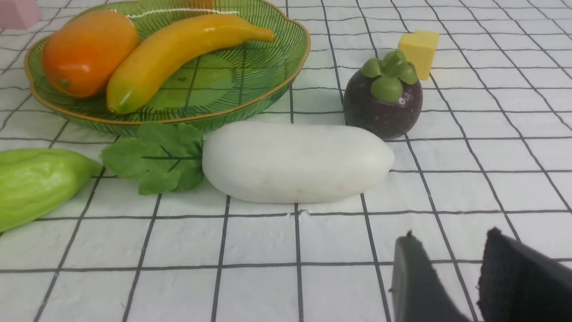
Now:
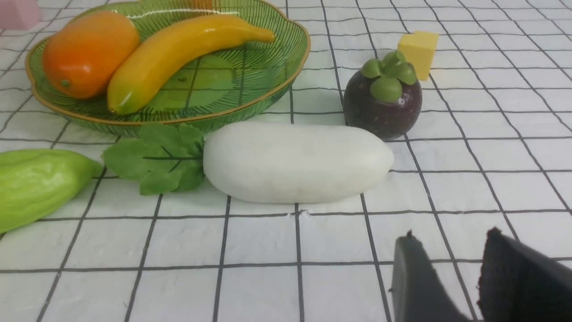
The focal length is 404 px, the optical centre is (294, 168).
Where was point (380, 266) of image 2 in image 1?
[380, 267]
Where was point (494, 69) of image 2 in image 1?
[494, 68]
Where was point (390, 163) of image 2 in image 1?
[391, 162]
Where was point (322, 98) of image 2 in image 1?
[322, 97]
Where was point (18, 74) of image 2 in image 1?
[17, 73]
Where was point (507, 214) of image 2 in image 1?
[508, 215]
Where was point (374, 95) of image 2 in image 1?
[374, 94]
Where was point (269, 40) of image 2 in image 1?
[269, 40]
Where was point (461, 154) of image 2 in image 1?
[462, 154]
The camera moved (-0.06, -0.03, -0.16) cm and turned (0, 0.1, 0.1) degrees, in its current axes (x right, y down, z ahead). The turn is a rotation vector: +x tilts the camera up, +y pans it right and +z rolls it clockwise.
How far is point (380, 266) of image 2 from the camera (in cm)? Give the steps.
Match in image 1: (380, 267)
Lens distortion: small
Corrected for the turn = (380, 267) rotated by (0, -0.1, -0.1) degrees = (379, 267)
Disparity in x = 379 − 380 = -1 px, too small to triangulate
Depth ≈ 25.0 cm
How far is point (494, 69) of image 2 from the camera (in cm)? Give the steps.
Match in image 1: (494, 68)
Lens distortion: small
Corrected for the turn = (494, 68) rotated by (0, -0.1, -0.1) degrees = (493, 68)
Disparity in x = 493 − 494 = -1 px, too small to triangulate
Depth ≈ 43.2 cm
